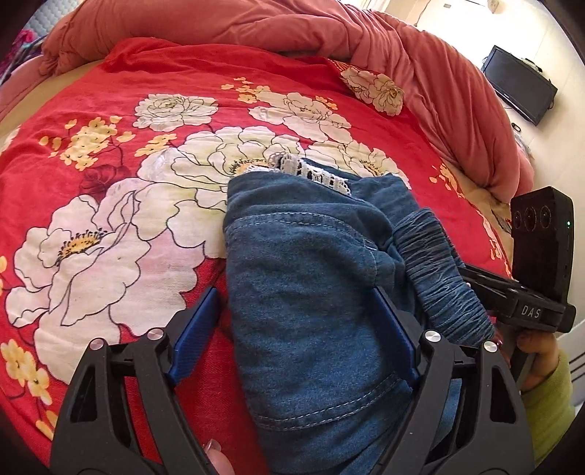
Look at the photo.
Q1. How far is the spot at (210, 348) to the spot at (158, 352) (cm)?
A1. ~3.6 cm

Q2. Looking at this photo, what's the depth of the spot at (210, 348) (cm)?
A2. Approximately 9.4 cm.

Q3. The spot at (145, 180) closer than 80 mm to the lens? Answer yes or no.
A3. No

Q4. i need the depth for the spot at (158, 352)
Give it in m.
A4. Somewhere near 0.061 m.

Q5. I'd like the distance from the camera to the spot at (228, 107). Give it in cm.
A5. It's about 25.8 cm away.

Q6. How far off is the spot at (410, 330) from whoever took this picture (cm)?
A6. Around 7.6 cm.

